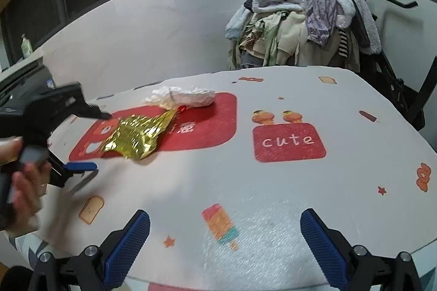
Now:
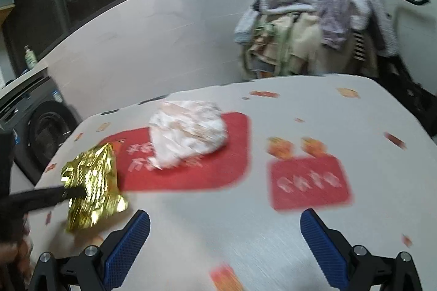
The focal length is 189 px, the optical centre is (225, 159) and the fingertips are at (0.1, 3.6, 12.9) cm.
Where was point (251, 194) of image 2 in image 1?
[237, 150]
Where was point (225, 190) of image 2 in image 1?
[214, 148]
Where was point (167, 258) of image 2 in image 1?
[162, 204]
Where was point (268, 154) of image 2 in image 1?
[253, 122]
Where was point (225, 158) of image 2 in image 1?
[215, 125]
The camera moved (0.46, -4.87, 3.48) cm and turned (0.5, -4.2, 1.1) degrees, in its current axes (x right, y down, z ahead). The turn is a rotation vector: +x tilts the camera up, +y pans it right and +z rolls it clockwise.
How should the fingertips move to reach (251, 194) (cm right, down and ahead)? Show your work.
In image 1: (237, 150)
Lens distortion: small
Without the rotation = (237, 150) rotated by (-0.5, 4.2, -1.1) degrees = (251, 151)
Shift in y = 151 - 194 = -43 px
Pixels from centre = 151 - 159 = -8 px
Depth = (focal length × move down - pixels from centre × move ahead) / shift = (189 × (-4.87) - (-8) × 3.48) / (-43) = (-920.43 - (-27.84)) / (-43) = -892.59 / (-43) = 20.8 cm
Right of the camera = (x - centre x) × depth / focal length = (251 - 225) × 20.8 / 189 = 2.9 cm
Down from the camera = (y - centre y) × depth / focal length = (194 - 159) × 20.8 / 189 = 3.9 cm
From the fingertips = (right, down, depth) - fingertips = (2.9, 3.9, 20.8) - (0.1, 3.6, 12.9) = (2.8, 0.3, 7.9) cm
Is that point where the fingertips would close? no
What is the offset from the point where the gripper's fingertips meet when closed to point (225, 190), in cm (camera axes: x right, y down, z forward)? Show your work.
In image 1: (214, 148)
Lens distortion: small
Without the rotation = (214, 148) rotated by (-0.5, 4.2, -1.1) degrees = (228, 150)
Shift in y = 150 - 190 = -40 px
Pixels from centre = 150 - 159 = -9 px
Depth = (focal length × move down - pixels from centre × move ahead) / shift = (189 × (-4.87) - (-9) × 3.48) / (-40) = (-920.43 - (-31.32)) / (-40) = -889.11 / (-40) = 22.2 cm
Right of the camera = (x - centre x) × depth / focal length = (225 - 225) × 22.2 / 189 = 0.0 cm
Down from the camera = (y - centre y) × depth / focal length = (190 - 159) × 22.2 / 189 = 3.6 cm
From the fingertips = (right, down, depth) - fingertips = (0.0, 3.6, 22.2) - (0.1, 3.6, 12.9) = (-0.1, 0.0, 9.3) cm
Is that point where the fingertips would close? no
